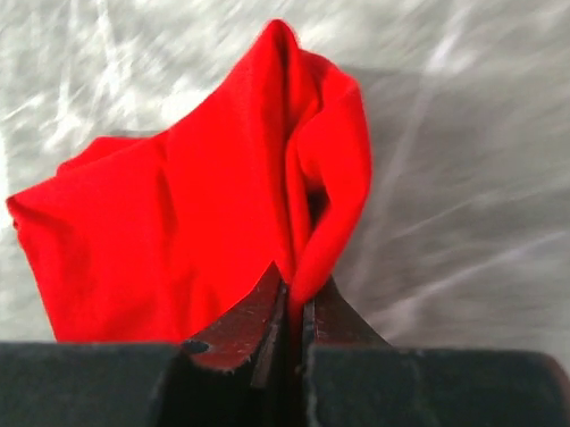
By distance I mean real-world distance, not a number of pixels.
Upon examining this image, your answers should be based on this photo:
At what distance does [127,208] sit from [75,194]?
0.036 meters

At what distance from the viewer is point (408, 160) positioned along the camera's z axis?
20.1 centimetres

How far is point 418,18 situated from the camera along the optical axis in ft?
0.618

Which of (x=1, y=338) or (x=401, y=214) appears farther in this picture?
(x=1, y=338)

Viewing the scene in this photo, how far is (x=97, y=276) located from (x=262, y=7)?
173 mm

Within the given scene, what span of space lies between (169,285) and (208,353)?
0.179m

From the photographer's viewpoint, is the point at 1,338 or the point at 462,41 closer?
the point at 462,41

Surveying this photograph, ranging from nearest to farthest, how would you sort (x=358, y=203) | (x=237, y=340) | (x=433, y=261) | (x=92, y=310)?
(x=237, y=340) < (x=358, y=203) < (x=433, y=261) < (x=92, y=310)

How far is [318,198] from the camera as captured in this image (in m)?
0.119

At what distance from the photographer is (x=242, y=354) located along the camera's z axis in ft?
0.237

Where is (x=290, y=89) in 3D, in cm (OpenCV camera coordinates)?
(0.2, -3.5, 12.6)

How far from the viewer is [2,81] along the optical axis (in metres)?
0.285

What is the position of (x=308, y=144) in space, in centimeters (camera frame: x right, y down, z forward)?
(0.6, -1.8, 11.7)

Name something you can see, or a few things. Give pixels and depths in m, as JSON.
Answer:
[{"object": "red t-shirt", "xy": [172, 235], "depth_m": 0.242}]

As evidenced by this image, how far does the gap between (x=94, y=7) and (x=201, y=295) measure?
0.168 m

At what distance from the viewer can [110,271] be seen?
0.259 meters

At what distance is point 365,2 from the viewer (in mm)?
196

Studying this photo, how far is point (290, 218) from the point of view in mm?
115
